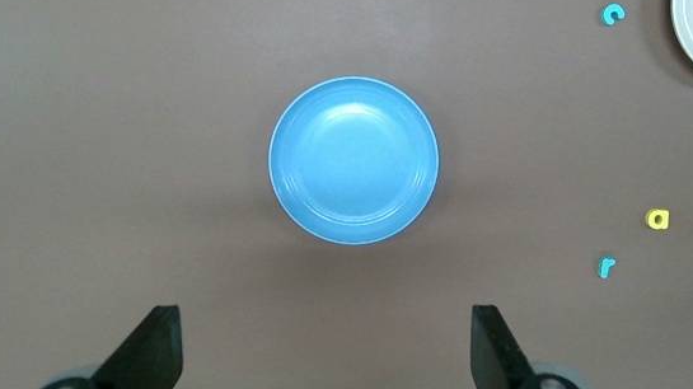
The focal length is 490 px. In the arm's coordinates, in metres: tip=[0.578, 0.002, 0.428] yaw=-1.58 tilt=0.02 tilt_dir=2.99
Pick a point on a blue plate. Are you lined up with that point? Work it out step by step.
Blue plate: at (352, 144)
Going straight down, the gripper lands at: (351, 144)
Gap right in the image ~ 0.001 m
Gap up in the image ~ 0.000 m
Image right, in the arm's axes = (cos(yaw), sin(yaw)) = (cos(-1.58), sin(-1.58)) = (-0.009, -1.000)
Image up, in the arm's axes = (-sin(yaw), cos(yaw)) = (1.000, -0.009)
Move = gap right * image right + gap up * image up = 0.001 * (-0.009, -1.000) + 0.000 * (1.000, -0.009) = (0.000, -0.001) m
New position = tip + move = (0.578, 0.002) + (0.000, -0.001) = (0.578, 0.001) m
Distance to move = sqrt(0.000**2 + (-0.001)**2) = 0.001 m
Lined up (within 0.02 m)? 0.001 < 0.02, so yes
